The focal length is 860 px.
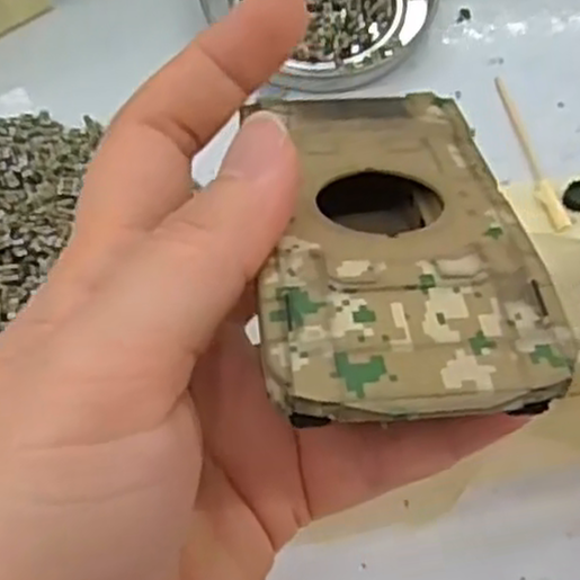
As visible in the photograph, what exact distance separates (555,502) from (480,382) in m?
0.119

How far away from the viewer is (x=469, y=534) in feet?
0.747

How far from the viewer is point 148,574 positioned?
13.2cm

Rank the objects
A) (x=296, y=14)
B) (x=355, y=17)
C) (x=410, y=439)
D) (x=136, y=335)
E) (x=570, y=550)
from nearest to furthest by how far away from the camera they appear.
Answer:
1. (x=136, y=335)
2. (x=410, y=439)
3. (x=296, y=14)
4. (x=570, y=550)
5. (x=355, y=17)

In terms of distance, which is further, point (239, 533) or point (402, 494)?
point (402, 494)

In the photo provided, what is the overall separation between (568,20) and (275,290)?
209mm

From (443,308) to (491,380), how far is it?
0.054 ft

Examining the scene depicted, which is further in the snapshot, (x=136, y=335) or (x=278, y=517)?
(x=278, y=517)

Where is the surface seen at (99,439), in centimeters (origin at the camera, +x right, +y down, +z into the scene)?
(-2.8, 2.2, 12.5)

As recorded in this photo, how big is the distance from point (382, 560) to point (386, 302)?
4.27 inches

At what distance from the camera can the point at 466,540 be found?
22.7 cm

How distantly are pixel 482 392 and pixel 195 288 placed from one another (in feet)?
0.156

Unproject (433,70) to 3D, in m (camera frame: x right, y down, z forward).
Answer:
(0.048, -0.073, 0.291)

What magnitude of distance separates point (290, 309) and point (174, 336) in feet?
0.063

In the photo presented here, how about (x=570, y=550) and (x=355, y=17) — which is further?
(x=355, y=17)

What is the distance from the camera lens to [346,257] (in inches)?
5.90

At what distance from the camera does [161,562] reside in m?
0.133

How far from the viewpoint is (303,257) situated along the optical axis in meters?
0.150

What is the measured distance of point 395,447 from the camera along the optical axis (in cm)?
16.3

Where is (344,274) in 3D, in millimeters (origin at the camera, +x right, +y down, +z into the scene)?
(9, -3, 145)

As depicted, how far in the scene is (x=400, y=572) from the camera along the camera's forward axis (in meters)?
0.223

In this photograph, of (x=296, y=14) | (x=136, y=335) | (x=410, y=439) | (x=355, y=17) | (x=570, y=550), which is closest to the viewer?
(x=136, y=335)

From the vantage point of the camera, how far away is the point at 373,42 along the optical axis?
295 millimetres
